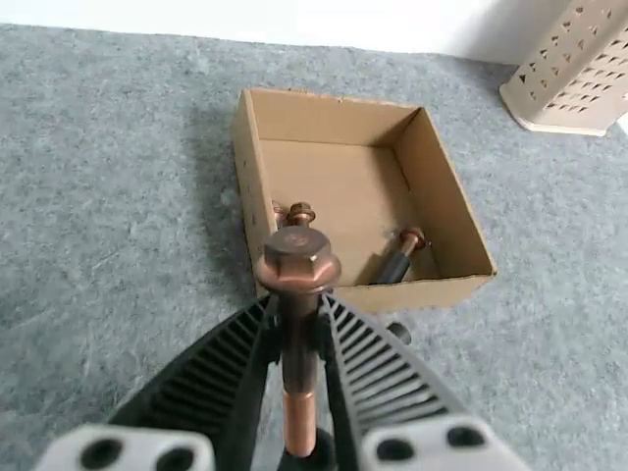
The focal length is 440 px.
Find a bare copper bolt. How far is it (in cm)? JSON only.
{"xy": [301, 215], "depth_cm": 31.1}
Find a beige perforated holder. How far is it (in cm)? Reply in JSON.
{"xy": [570, 85], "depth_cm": 43.4}
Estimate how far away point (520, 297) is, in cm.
35.8
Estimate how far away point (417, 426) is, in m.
0.077
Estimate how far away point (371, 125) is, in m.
0.370
